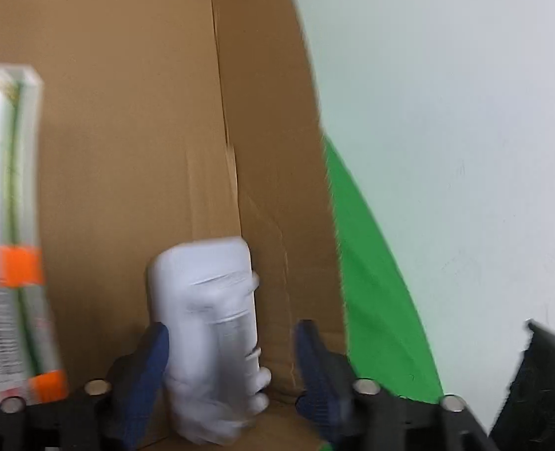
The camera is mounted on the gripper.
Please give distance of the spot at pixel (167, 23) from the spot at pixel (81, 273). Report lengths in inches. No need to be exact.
6 in.
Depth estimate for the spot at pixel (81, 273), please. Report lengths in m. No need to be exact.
0.11 m.
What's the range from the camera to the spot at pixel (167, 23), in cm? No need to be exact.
16 cm.
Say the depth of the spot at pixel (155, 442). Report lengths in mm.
128 mm.
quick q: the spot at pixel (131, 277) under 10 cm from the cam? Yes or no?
No.
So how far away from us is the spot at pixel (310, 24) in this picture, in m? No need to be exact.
0.55 m.
